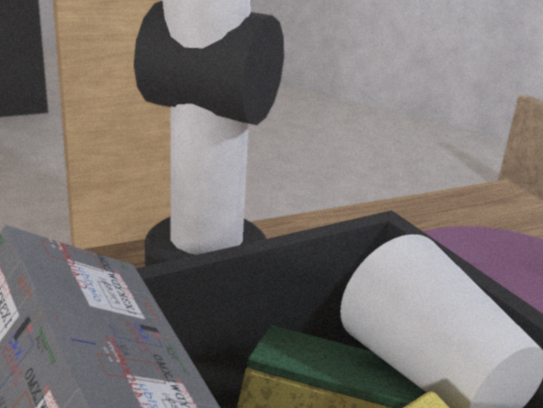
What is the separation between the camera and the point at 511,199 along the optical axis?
2.632 ft

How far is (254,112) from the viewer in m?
0.53

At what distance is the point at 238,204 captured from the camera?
0.58 metres

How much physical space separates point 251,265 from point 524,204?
46.9 cm

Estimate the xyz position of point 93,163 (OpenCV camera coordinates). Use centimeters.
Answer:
(-40.7, -9.2, 160.8)

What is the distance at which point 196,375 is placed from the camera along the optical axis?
0.30m

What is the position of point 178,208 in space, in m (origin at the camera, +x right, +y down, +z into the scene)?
(-0.076, 0.004, 0.573)

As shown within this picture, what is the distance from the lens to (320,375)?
1.213 feet

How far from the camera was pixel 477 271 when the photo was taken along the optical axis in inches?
16.72

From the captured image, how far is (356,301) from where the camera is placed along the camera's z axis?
383 millimetres

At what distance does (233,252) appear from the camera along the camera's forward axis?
426mm

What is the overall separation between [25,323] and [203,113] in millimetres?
285

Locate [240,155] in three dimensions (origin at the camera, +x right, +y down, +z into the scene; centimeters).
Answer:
(-2.5, -3.8, 55.6)

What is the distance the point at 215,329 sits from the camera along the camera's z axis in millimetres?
438

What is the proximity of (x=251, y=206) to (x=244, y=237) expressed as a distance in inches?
67.87

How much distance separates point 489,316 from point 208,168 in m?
0.27
